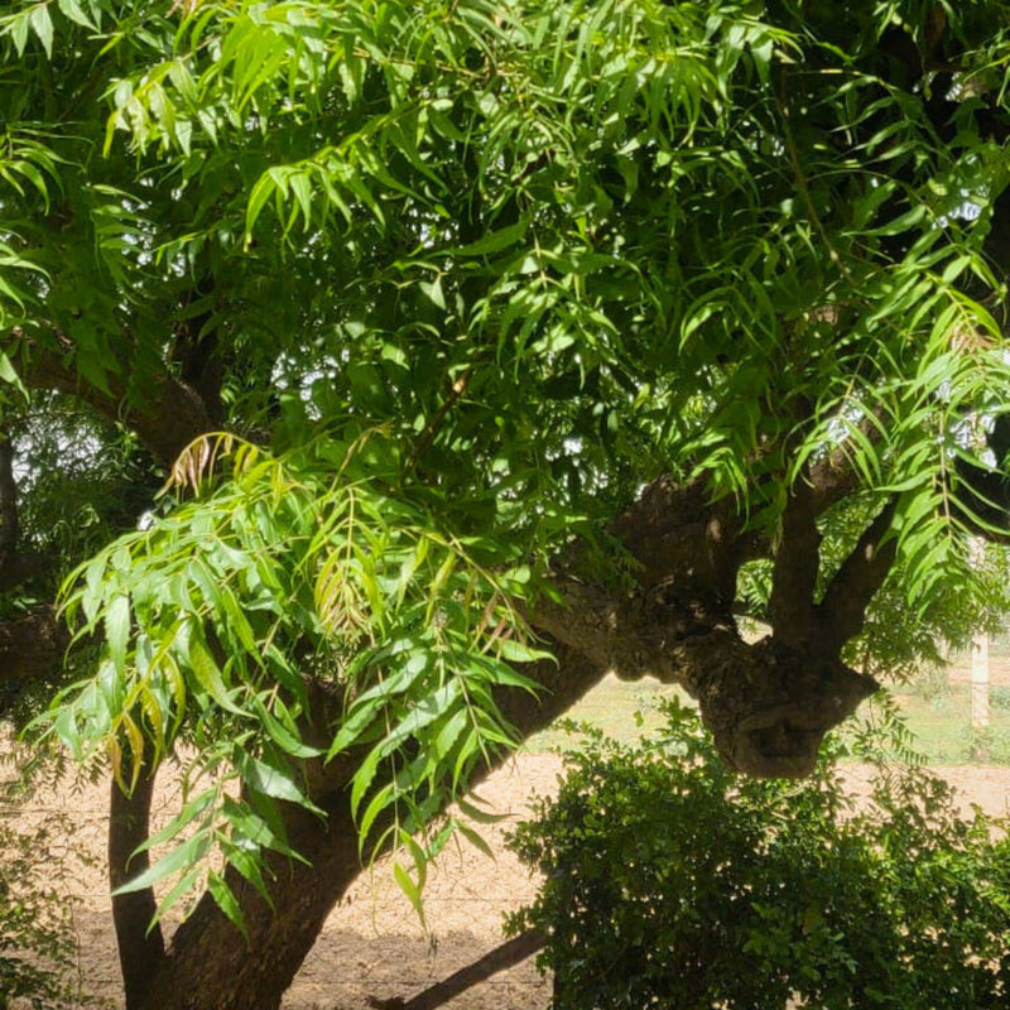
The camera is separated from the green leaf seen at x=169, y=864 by 1.90m.
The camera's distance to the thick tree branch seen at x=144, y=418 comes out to 3.20m.
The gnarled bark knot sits 3.25m from the camera.
